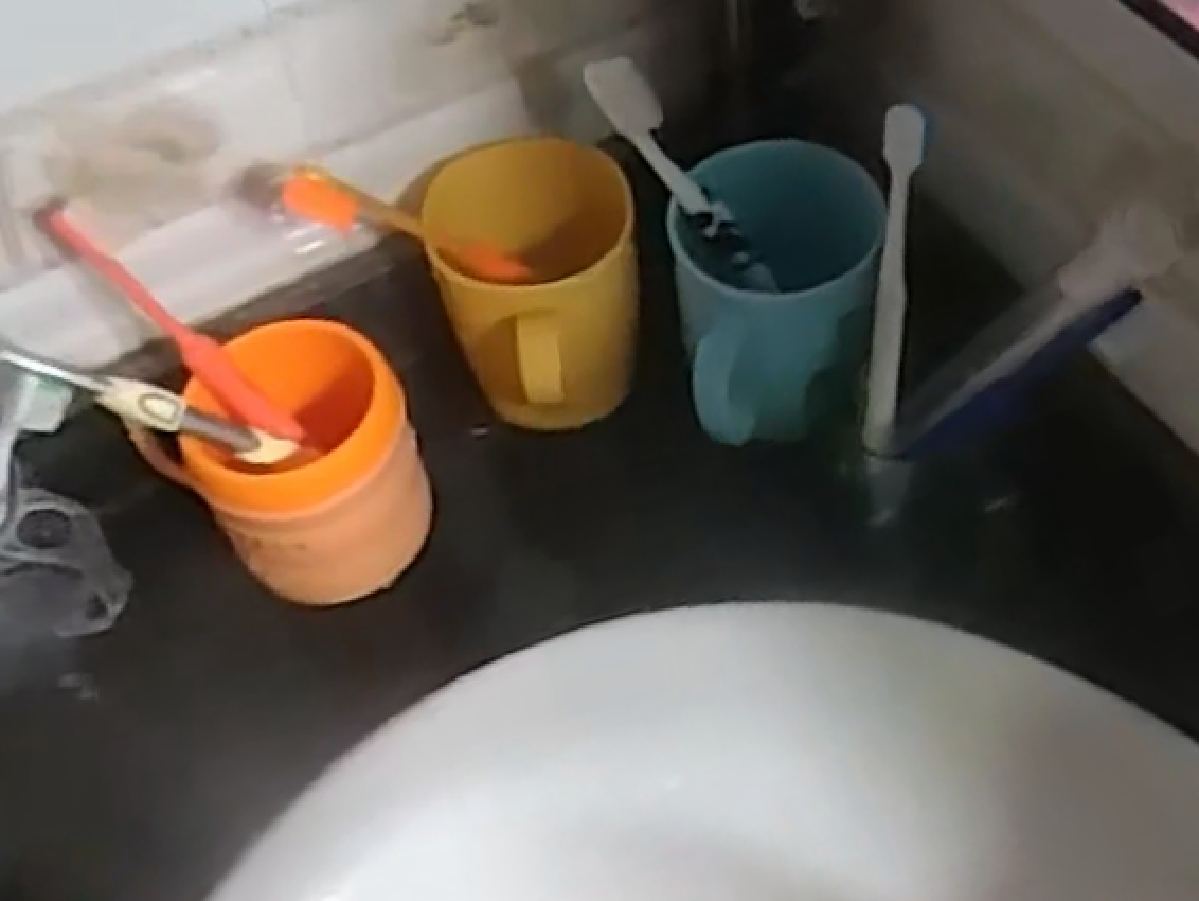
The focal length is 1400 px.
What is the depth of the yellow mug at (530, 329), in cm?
57.7
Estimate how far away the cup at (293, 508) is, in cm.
53.8
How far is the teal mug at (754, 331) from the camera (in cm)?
55.8
